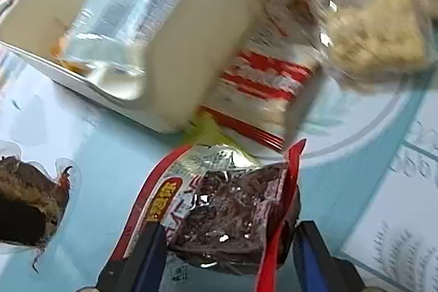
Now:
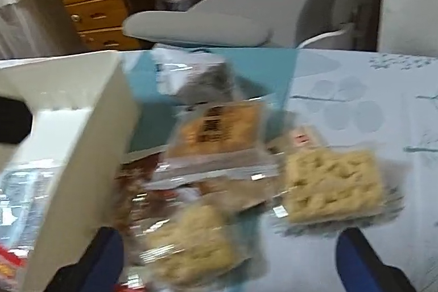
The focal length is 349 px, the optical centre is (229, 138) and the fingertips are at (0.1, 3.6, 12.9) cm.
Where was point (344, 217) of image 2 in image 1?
out of view
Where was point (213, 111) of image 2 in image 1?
out of view
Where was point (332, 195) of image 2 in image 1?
out of view
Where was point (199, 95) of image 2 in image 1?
out of view
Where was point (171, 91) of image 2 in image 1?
out of view
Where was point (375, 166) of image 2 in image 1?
out of view
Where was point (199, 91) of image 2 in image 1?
out of view
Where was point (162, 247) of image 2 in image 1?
[346, 21]
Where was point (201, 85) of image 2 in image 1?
out of view
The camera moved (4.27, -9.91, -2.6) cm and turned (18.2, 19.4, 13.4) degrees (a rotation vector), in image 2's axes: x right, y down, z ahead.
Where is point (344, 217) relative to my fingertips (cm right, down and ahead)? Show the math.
Same point in image 1: out of view, so can't triangulate
Depth by eye: about 27.2 cm
Right of the camera: about 9.5 cm
Down from the camera: about 6.5 cm
Offset = (right, down, depth) - fingertips = (9.5, 6.5, 27.2) - (0.1, 3.6, 12.9) = (9.4, 2.9, 14.3) cm
Would closing now pinch that exact spot? no
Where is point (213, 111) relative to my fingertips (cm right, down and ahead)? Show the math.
Same point in image 1: out of view, so can't triangulate
Depth by eye: about 33.1 cm
Right of the camera = (x - centre x) * depth / focal length = (213 - 229) * 33.1 / 349 = -1.5 cm
Down from the camera = (y - centre y) * depth / focal length = (111 - 138) * 33.1 / 349 = -2.6 cm
Offset = (right, down, depth) - fingertips = (-1.5, -2.6, 33.1) - (0.1, 3.6, 12.9) = (-1.6, -6.2, 20.2) cm
Would closing now pinch that exact spot? no
